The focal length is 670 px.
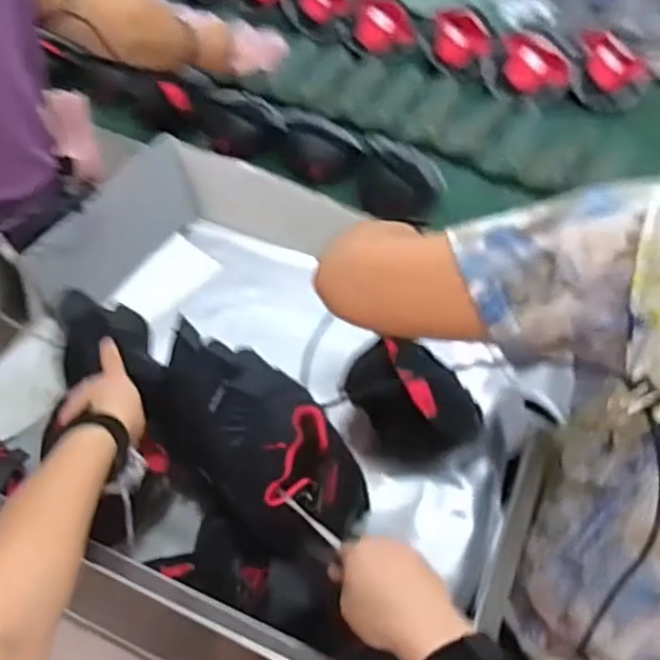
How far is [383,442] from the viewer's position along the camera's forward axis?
860mm

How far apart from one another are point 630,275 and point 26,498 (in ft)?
1.478

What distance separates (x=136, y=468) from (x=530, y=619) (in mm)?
444

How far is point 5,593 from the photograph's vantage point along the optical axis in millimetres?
343

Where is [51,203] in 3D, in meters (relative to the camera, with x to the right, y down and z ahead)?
(-0.416, -0.181, 0.965)

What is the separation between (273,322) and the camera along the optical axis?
1015 millimetres

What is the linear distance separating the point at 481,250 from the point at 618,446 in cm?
18.7

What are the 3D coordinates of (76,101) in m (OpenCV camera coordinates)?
(-0.485, -0.417, 1.269)

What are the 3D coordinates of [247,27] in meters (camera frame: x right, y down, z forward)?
(-0.213, -0.673, 1.662)

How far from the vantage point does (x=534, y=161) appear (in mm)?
1415

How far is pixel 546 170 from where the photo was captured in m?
1.403

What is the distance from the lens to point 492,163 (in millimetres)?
1399

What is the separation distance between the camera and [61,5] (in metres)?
0.917

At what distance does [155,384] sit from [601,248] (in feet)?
1.425

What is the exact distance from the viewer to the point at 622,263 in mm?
534

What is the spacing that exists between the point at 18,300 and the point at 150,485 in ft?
1.187

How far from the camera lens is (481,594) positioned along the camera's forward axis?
560 millimetres
